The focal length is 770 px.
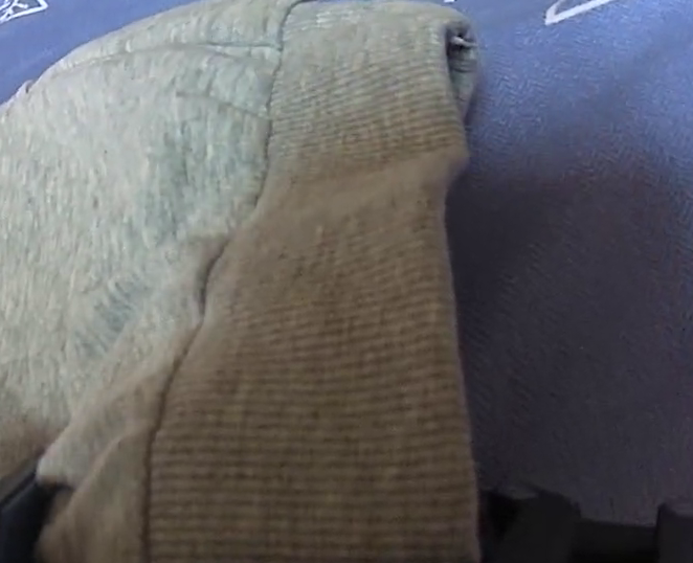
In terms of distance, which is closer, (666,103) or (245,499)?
(245,499)

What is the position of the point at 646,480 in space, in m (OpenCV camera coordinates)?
(0.057, 0.036, 0.135)

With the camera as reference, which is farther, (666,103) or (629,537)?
(666,103)

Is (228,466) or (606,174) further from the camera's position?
(606,174)

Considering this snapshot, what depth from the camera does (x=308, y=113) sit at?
154 millimetres

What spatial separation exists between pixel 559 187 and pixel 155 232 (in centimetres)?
10.2

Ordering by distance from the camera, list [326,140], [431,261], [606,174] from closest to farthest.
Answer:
[431,261], [326,140], [606,174]

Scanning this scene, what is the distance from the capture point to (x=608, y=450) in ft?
0.468

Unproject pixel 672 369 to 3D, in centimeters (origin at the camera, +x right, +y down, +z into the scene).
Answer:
(6.6, 1.8, 14.8)

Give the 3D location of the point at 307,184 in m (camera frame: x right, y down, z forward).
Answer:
(-0.007, -0.018, 0.141)

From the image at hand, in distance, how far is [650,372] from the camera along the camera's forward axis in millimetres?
150

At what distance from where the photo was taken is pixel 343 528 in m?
0.092

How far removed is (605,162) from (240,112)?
0.313 ft

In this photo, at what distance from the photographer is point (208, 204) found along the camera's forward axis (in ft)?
0.519

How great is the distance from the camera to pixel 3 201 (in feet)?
0.614

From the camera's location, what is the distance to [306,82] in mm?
160

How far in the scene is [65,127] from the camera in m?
0.187

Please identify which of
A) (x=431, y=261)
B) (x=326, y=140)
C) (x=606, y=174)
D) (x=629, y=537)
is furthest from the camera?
(x=606, y=174)

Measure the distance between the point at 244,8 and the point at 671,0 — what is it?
143 millimetres

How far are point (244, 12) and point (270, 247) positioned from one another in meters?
0.077

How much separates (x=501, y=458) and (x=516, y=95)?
0.119 meters

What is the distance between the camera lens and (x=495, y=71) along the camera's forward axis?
0.784ft
